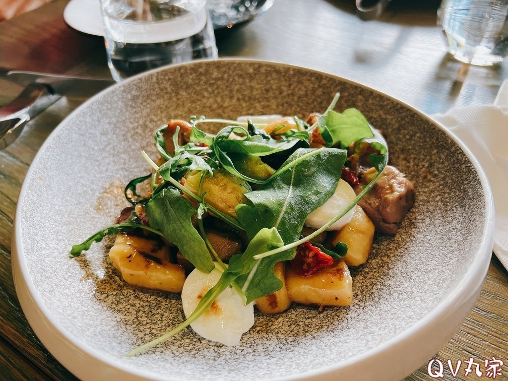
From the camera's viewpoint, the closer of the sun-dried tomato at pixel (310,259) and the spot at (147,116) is the sun-dried tomato at pixel (310,259).
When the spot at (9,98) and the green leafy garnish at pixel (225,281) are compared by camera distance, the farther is the spot at (9,98).
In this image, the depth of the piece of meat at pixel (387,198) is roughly 35.0 cm.
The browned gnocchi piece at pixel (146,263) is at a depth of 33.3 cm.
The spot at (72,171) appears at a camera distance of 37.8 cm.
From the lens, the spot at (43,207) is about 34.7 cm away.
